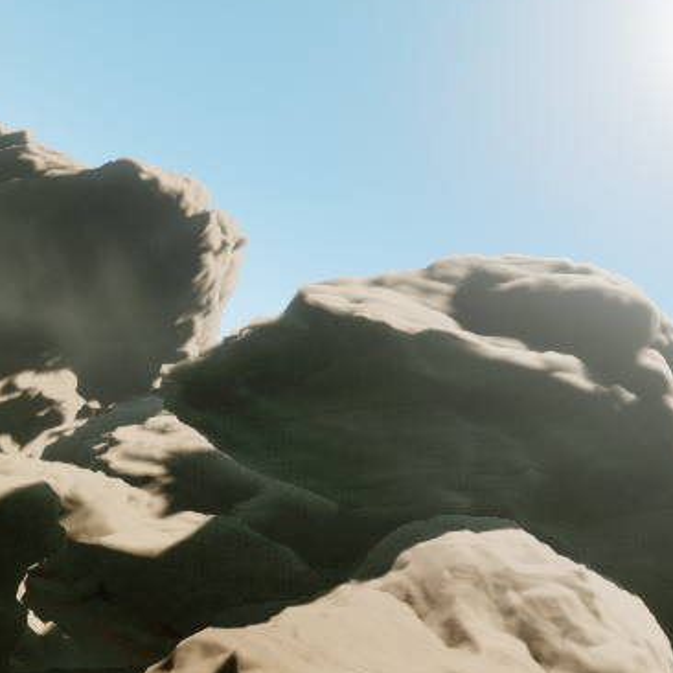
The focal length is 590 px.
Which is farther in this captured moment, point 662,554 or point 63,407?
point 63,407

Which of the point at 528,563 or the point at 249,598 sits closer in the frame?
the point at 528,563

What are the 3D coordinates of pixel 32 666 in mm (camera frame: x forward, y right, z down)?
(23832, -12135, 13299)

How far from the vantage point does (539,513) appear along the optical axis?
26.8 metres

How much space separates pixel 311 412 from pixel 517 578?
11.7m

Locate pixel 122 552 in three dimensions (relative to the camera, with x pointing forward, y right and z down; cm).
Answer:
(3518, -1260, 1290)

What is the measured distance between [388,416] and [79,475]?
1093 inches

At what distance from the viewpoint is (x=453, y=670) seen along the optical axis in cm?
937

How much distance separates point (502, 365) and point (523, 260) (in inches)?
568

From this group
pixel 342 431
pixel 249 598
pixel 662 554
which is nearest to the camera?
pixel 342 431

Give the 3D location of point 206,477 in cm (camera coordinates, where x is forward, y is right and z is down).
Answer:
(4543, -983, 1092)

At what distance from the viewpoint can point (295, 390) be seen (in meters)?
21.5

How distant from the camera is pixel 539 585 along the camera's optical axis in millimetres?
12075

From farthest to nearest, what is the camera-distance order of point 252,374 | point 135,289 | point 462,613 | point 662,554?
point 135,289, point 662,554, point 252,374, point 462,613

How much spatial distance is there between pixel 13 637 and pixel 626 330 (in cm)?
2824

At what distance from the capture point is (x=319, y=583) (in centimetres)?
3199

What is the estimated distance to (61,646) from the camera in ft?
90.5

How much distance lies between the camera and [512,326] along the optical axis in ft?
89.8

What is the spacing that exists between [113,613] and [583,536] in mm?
25944

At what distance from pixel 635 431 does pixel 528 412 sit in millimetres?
5457

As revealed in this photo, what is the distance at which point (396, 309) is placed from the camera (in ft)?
74.0

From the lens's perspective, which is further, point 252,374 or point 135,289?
point 135,289

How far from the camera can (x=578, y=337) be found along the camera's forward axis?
88.2ft
